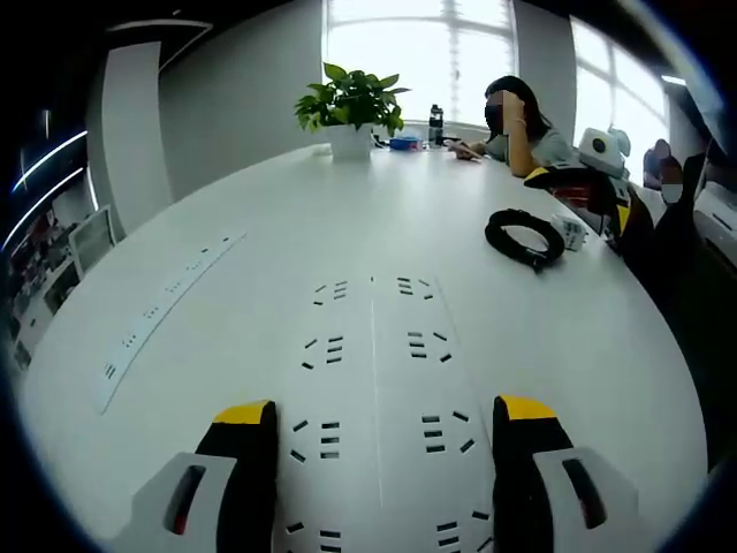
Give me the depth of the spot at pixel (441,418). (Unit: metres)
0.081 metres

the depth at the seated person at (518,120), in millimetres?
508 millimetres

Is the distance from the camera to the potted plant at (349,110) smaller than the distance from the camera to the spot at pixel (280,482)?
no

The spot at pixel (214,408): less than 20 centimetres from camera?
yes

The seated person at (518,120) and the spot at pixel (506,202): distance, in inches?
16.3 inches

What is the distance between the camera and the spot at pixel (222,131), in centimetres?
179.2 centimetres

